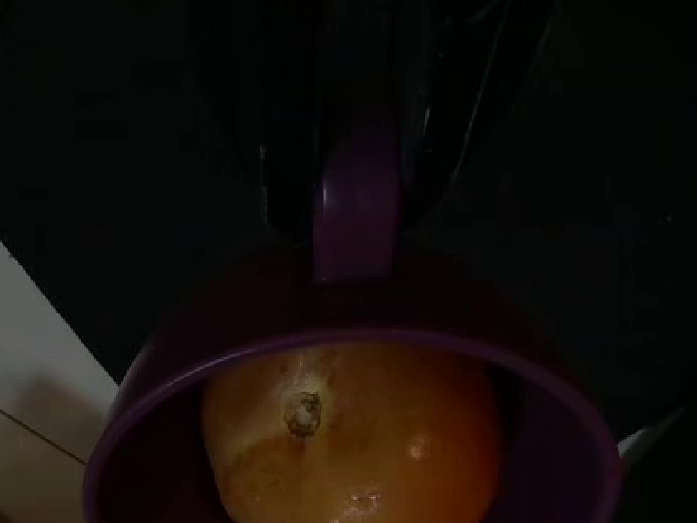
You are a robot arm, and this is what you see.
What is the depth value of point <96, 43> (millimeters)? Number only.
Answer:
441
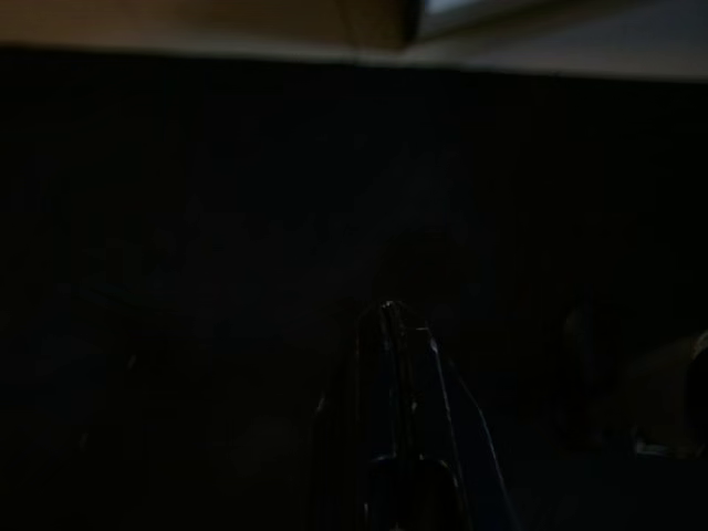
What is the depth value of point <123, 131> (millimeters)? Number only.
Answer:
752
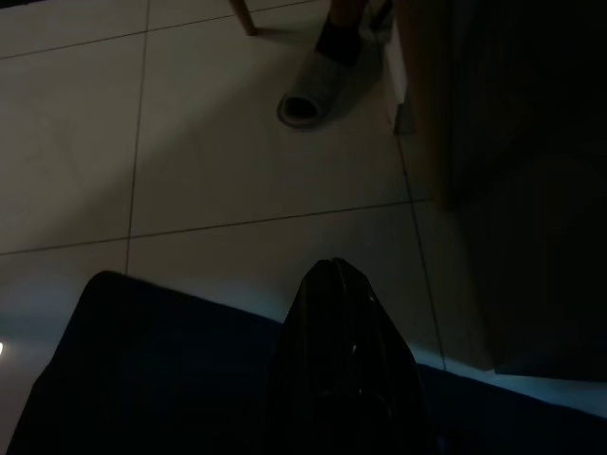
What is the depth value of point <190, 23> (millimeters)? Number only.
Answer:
969
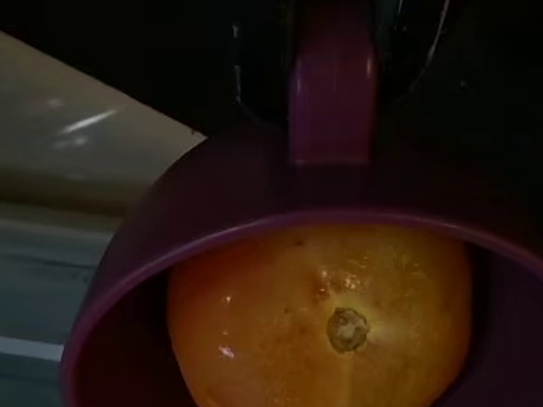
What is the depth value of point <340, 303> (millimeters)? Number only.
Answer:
107
